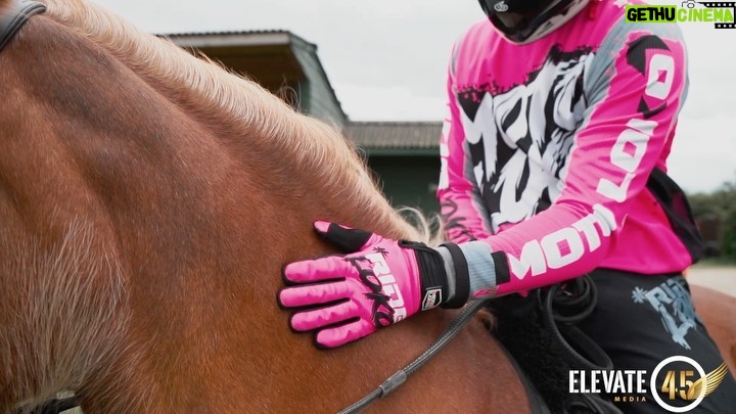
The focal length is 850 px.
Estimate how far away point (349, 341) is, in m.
1.087
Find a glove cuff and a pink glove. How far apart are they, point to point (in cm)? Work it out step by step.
Glove cuff: at (429, 274), depth ≈ 111.8 cm
Pink glove: at (364, 285), depth ≈ 108.4 cm
Difference across the image ≈ 8.7 cm
Depth difference = 111.8 - 108.4 = 3.4 cm
Distance = √(difference across the image² + depth difference²) = √(8.7² + 3.4²) = 9.3 cm
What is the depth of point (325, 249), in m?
1.120
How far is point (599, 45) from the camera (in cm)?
124.8
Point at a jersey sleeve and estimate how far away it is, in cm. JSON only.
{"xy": [594, 165], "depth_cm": 119.9}
